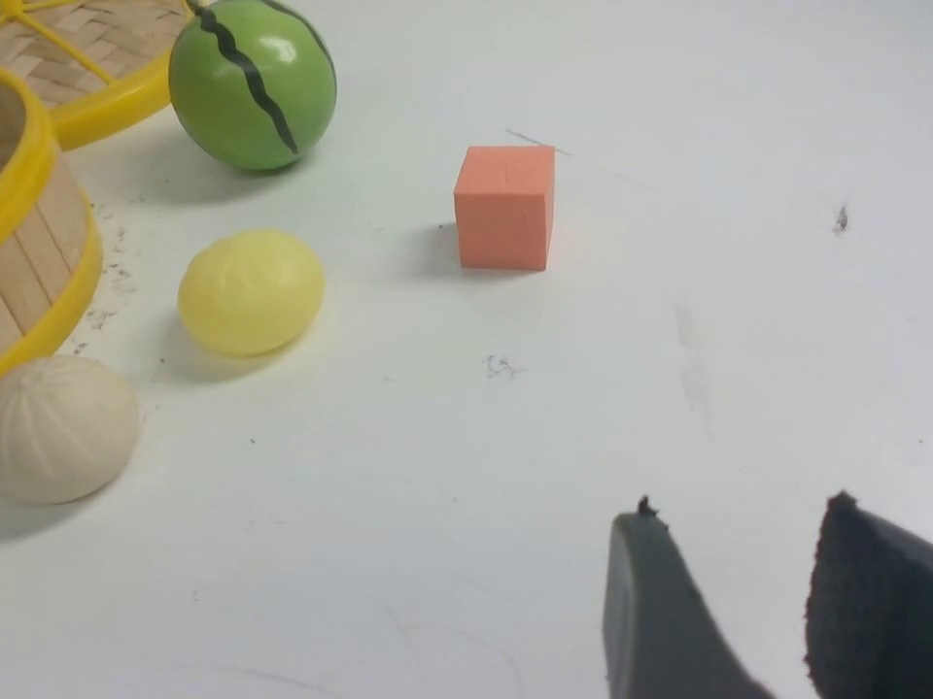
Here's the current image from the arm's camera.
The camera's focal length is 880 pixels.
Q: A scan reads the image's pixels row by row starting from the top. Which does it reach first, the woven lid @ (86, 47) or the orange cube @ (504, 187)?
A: the woven lid
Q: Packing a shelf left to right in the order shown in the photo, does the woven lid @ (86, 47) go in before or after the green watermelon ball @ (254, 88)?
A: before
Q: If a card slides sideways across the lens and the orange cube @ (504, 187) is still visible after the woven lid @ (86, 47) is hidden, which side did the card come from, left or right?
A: left
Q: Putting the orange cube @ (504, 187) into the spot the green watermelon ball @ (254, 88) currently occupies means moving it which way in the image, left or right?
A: left
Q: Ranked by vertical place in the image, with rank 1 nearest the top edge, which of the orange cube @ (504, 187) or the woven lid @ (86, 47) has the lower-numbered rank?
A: the woven lid
